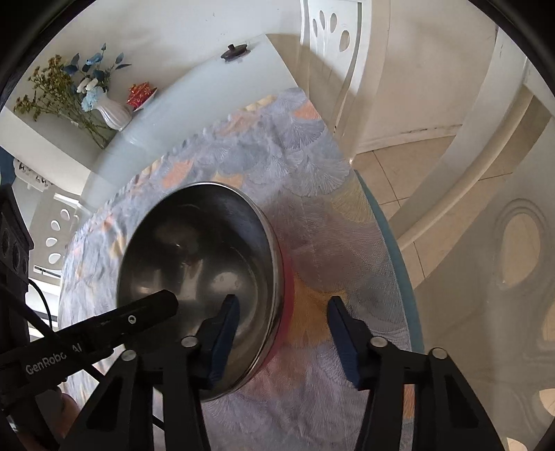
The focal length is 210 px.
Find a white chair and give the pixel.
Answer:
(330,31)

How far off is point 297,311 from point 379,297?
0.173 ft

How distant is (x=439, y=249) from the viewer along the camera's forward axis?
2.257 feet

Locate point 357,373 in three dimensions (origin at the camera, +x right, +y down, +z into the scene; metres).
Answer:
(0.030, 0.048, 0.067)

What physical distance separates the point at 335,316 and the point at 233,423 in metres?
0.120

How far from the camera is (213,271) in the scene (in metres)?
0.146

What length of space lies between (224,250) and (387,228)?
0.363 feet

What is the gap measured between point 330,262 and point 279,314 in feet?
0.224

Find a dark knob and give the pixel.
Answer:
(236,52)

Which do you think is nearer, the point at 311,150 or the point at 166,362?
the point at 166,362

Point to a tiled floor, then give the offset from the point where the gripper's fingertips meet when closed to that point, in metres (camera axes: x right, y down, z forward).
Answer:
(398, 173), offset (0.597, -0.404, 0.779)

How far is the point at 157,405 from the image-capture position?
0.144 metres

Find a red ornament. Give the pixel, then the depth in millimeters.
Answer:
(140, 93), 450 millimeters

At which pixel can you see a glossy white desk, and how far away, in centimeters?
[156,115], 40.4 centimeters

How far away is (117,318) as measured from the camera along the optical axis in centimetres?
8.8

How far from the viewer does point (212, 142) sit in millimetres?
239

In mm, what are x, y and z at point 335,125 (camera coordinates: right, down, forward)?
(100, -214, 327)

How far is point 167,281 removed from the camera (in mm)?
138

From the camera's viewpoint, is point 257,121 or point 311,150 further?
point 257,121

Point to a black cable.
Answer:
(43, 298)

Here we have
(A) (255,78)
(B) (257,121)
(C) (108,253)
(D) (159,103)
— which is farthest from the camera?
(D) (159,103)

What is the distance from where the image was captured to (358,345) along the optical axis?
0.246 feet

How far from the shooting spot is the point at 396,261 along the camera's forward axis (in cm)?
11.8
